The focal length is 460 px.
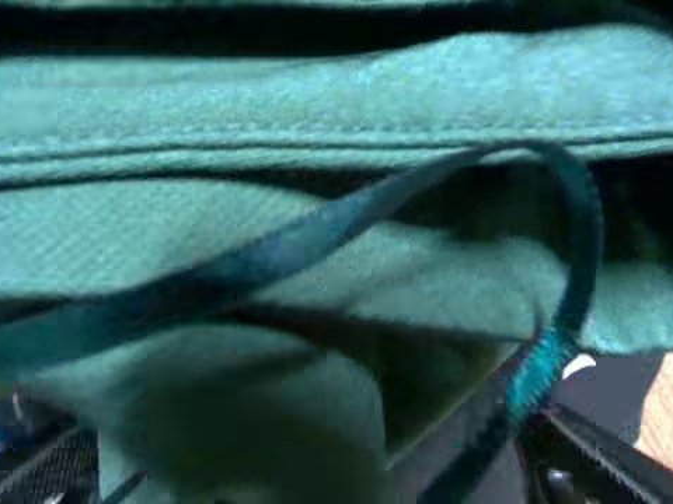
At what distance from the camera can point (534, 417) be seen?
0.295ft

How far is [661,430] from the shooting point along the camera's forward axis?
8.72 inches

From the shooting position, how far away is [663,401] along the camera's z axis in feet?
0.741

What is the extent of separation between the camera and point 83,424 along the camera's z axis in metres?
0.078

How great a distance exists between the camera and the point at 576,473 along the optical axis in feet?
0.250

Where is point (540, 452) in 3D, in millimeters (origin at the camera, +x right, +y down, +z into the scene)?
(39, 39, 87)

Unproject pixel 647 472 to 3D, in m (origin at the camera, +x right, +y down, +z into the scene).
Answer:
(0.043, 0.030, 0.062)

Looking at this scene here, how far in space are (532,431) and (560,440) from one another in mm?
12

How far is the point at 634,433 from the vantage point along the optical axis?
0.213 meters

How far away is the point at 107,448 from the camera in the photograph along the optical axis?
84 mm

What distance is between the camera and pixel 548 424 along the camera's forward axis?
83 millimetres

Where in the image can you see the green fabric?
[362, 283]
